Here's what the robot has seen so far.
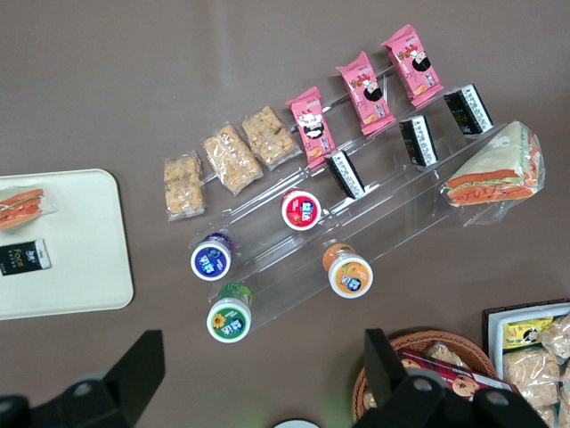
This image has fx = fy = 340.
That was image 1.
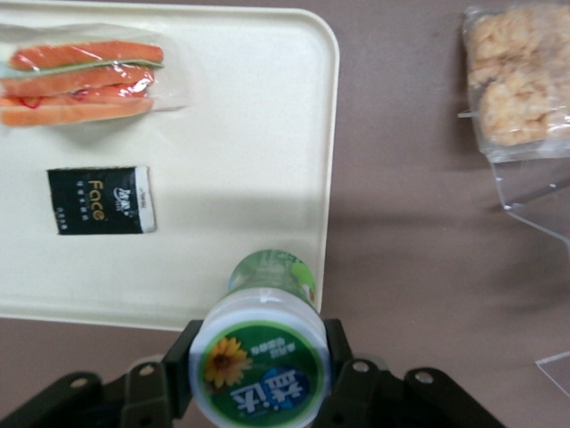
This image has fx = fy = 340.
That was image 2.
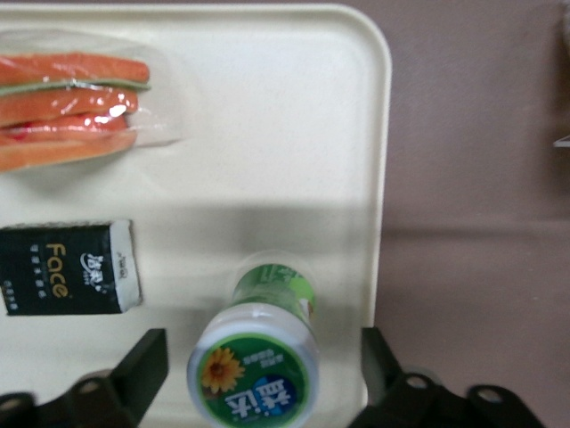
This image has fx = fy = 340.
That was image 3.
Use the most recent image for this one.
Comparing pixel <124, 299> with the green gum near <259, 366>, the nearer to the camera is the green gum near <259, 366>.
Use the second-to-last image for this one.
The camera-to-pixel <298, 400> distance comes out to 4.9 inches.
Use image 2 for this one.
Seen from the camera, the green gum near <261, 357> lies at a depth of 4.8 inches.
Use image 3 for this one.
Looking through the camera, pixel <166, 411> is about 9.3 inches away.
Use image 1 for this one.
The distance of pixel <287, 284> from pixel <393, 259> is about 8.5 inches.
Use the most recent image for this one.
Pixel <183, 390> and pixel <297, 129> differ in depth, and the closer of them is pixel <297, 129>.
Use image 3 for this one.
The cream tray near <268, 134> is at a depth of 7.9 inches.
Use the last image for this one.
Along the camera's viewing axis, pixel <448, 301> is 8.4 inches out.
